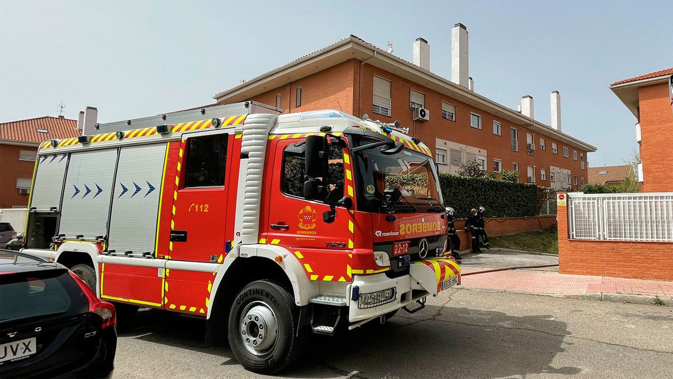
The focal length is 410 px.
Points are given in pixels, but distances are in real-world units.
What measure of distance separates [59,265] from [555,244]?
18304mm

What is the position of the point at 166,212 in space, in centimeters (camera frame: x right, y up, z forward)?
(-215, -29, 514)

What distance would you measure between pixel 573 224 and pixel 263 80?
48.1 feet

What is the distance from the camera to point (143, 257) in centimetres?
523

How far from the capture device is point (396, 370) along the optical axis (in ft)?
14.0

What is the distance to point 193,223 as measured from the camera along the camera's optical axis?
4.90m

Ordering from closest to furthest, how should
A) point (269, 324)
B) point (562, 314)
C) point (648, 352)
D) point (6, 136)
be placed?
point (269, 324)
point (648, 352)
point (562, 314)
point (6, 136)

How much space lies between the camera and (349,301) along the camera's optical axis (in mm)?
3848

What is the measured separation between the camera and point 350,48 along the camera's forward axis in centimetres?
1580

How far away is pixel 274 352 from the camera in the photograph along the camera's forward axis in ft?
13.5

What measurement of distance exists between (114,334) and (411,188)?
3.35 metres

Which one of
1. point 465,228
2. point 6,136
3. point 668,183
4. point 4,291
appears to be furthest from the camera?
point 6,136

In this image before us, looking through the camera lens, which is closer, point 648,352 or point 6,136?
point 648,352

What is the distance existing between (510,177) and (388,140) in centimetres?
2051

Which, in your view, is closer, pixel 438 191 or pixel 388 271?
pixel 388 271

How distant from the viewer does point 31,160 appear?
3412 centimetres

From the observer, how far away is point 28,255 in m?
3.61

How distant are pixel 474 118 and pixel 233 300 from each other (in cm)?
2240

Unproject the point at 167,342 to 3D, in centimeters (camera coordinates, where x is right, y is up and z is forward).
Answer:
(-223, -201, 537)

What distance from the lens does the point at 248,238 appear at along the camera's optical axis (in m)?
4.48

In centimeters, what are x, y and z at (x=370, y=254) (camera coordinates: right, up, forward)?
(33, -63, 395)

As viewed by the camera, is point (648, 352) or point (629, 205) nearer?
point (648, 352)

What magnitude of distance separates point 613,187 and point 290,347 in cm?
3556
